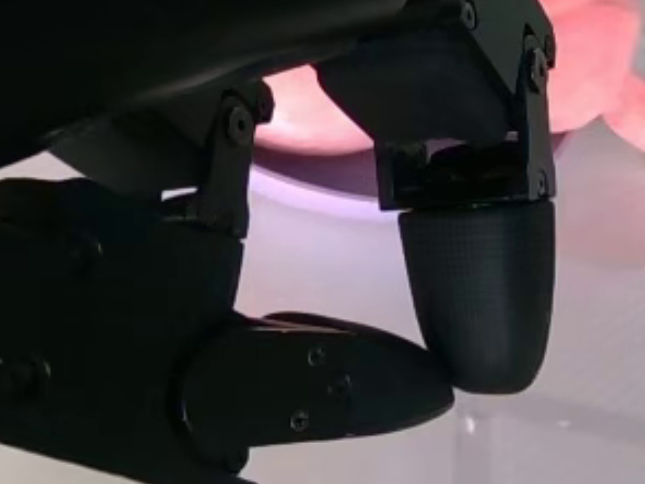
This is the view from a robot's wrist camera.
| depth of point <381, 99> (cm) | 13 |
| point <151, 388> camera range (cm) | 10 |
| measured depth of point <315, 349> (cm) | 12 |
